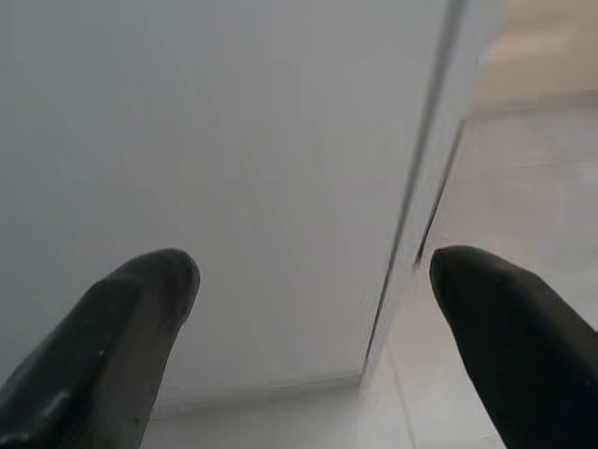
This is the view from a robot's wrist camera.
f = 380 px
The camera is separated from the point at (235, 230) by 26.3 cm.
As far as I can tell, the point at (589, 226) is 81.1 cm from the camera.
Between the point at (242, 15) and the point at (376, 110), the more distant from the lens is the point at (376, 110).
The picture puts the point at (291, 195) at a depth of 24.0 cm.
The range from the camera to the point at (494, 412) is 7.5 cm.
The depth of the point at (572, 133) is 91.6 cm.
